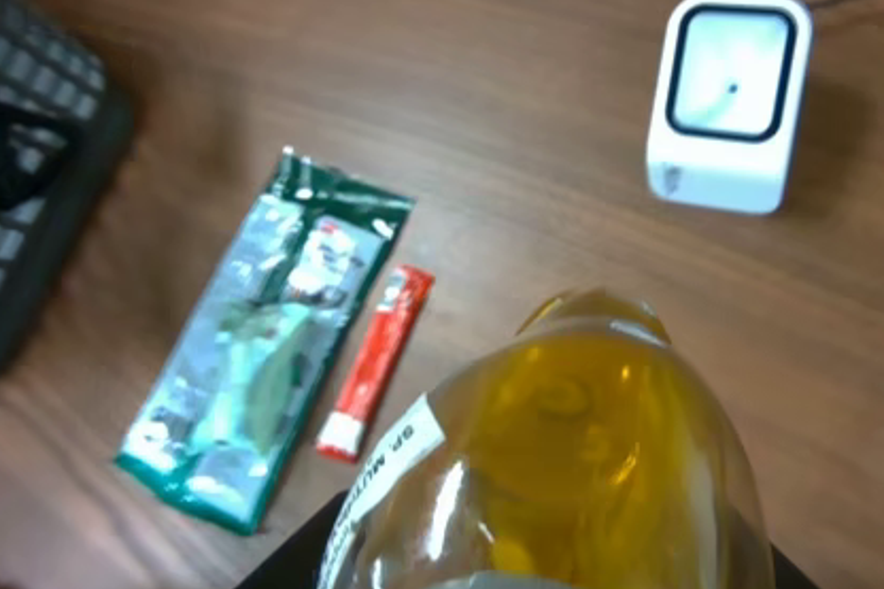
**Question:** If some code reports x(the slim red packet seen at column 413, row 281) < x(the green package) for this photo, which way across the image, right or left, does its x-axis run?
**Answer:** Left

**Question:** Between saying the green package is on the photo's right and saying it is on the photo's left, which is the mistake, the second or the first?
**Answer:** The first

